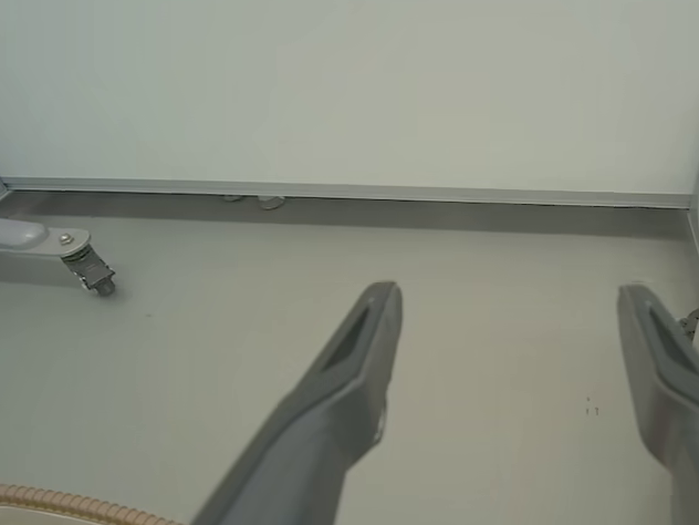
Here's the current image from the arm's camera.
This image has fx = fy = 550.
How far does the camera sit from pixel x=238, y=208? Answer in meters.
I'd estimate 0.845 meters.

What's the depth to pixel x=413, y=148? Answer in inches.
That's 24.9 inches.

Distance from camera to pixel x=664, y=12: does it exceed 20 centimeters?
yes

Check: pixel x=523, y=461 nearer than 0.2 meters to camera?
no

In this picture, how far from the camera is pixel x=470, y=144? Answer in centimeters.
60.3 centimeters or so.

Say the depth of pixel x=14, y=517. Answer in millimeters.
382 millimeters, roughly.

